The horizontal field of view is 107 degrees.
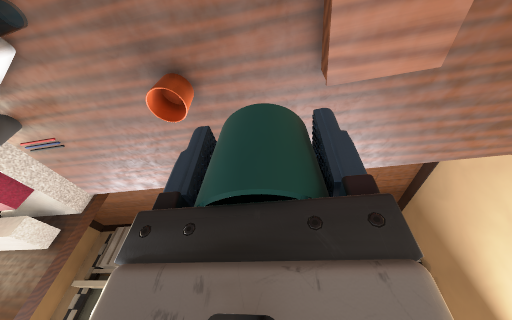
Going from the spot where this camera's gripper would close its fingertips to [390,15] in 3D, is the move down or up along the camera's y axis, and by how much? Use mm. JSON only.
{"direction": "up", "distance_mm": 238}

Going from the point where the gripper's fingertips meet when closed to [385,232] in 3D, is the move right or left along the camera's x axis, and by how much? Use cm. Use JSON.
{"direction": "right", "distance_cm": 3.1}

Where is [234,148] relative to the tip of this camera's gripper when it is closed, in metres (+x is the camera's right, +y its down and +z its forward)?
(-0.015, 0.009, -0.046)

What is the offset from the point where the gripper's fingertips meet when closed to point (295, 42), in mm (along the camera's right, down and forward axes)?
(86, -257, 309)

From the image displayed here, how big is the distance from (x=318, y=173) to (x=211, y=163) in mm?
50

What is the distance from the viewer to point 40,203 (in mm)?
1697

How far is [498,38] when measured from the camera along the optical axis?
1.377ft

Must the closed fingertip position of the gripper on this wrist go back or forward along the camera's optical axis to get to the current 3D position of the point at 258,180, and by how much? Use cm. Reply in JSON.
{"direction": "back", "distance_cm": 6.3}

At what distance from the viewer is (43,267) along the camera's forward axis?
1.510 meters

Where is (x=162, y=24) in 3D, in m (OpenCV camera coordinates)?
(-0.207, -0.300, 0.422)

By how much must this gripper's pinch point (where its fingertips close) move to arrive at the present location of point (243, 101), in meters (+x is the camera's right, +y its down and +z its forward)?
(-0.042, -0.157, 0.427)

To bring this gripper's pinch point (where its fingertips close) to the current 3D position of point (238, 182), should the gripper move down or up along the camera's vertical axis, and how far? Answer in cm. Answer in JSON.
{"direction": "down", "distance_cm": 2.2}

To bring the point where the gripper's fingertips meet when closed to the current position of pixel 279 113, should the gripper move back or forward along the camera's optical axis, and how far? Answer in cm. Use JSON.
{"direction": "back", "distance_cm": 2.9}

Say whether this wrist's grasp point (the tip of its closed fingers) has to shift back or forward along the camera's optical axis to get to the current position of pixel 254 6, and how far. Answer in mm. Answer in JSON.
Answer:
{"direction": "forward", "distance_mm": 263}

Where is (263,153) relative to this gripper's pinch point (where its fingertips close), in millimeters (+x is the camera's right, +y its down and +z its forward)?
(-2, 11, -53)

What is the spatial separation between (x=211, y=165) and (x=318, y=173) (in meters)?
0.049

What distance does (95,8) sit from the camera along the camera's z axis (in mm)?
405

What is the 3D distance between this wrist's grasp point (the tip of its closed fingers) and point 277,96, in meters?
0.447

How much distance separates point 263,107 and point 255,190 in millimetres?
56

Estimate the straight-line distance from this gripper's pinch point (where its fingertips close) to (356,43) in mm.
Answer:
367
